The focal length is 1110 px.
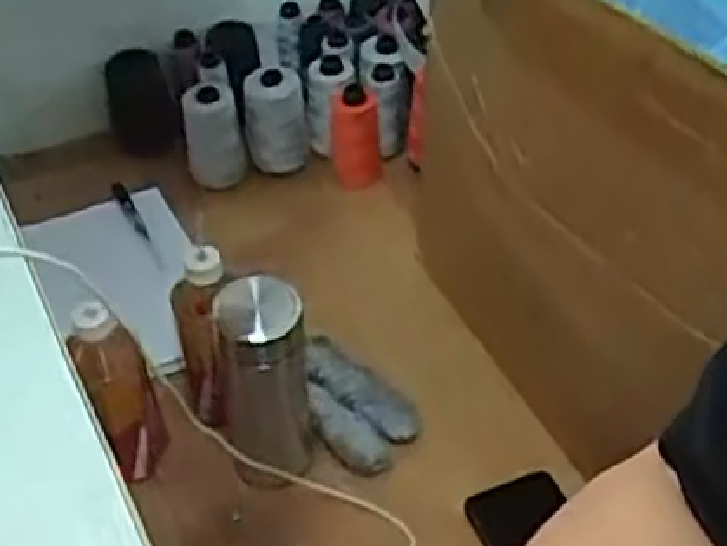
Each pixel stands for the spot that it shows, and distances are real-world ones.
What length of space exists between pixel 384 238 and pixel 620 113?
1.425ft

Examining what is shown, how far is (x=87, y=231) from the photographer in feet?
3.863

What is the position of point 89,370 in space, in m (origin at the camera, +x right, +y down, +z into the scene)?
(-0.223, 0.079, 0.910)

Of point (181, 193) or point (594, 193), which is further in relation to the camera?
point (181, 193)

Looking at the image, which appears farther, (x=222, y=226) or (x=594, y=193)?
(x=222, y=226)

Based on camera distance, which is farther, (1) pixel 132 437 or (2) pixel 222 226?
(2) pixel 222 226

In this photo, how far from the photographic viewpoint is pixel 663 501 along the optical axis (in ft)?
1.132

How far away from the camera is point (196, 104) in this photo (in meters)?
1.124

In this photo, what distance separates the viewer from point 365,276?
3.604 ft

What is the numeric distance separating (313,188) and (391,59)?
16.0cm

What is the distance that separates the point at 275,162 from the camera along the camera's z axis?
1.199 m

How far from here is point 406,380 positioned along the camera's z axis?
1.058 metres

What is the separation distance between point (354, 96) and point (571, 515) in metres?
0.816

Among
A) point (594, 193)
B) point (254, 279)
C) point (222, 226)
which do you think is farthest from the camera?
point (222, 226)

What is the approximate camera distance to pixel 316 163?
4.017ft

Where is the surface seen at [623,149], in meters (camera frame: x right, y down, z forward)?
(0.169, -0.080, 0.721)

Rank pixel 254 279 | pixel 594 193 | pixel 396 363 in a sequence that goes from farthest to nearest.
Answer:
1. pixel 396 363
2. pixel 254 279
3. pixel 594 193

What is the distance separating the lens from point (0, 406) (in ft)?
1.817

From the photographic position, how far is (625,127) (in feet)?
2.360

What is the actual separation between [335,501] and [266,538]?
6.7cm

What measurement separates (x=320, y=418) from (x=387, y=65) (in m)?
0.393

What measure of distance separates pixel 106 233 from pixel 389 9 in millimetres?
384

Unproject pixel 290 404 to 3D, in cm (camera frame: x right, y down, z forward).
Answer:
(-6.7, 12.2, 102.7)
